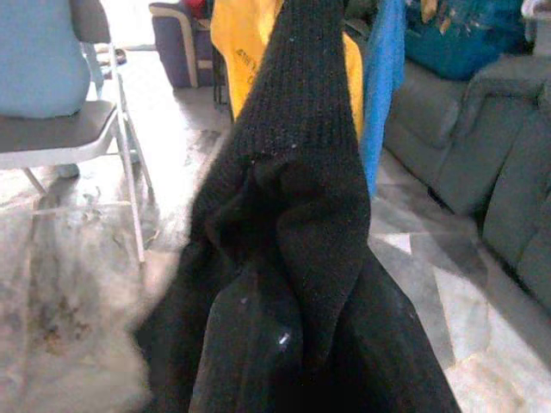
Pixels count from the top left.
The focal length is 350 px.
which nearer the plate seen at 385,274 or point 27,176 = no plate in this image
distance camera to the black knit seen at 301,224 = 6.7 cm
